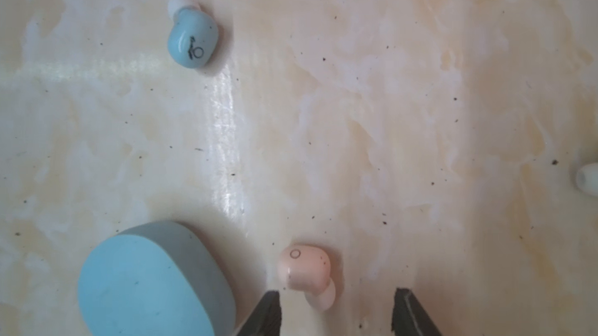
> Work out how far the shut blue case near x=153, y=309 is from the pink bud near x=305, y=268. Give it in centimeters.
roughly 5.4 cm
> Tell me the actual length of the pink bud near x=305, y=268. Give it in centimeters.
Around 2.7 cm long.
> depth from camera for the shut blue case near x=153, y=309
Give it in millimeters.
Estimated at 96 mm.
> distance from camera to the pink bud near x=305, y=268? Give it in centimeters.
Approximately 11.2 cm.
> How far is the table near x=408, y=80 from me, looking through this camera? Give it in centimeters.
11.6 cm.
